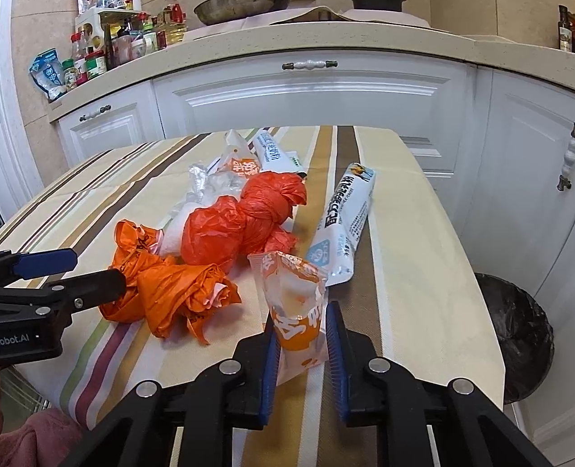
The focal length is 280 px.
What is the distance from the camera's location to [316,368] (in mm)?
125

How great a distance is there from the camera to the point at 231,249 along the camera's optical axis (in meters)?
0.167

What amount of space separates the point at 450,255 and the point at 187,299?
0.587 feet

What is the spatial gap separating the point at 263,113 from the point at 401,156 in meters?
0.387

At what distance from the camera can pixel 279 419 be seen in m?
0.105

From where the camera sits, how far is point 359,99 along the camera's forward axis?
22.62 inches

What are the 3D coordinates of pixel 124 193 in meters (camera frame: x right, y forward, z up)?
(-0.233, 0.345, 0.060)

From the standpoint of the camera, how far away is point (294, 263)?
11.3cm

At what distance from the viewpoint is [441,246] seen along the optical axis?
0.619ft

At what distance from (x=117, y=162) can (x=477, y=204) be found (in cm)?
86.6

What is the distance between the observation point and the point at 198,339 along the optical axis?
0.139 metres

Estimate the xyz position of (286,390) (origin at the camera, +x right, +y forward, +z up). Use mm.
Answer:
(-1, 117, -75)

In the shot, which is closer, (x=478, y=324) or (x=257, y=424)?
(x=257, y=424)

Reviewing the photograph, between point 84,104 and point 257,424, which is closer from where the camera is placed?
point 257,424

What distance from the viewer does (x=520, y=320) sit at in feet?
1.228

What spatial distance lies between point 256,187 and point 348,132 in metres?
0.331

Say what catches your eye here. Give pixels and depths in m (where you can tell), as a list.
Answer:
- black-lined trash bin (519, 330): 0.369 m
- orange-and-white wrapper (297, 303): 0.105 m
- red-orange bag (245, 221): 0.166 m
- pan (245, 1)

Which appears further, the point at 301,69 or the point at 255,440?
the point at 301,69
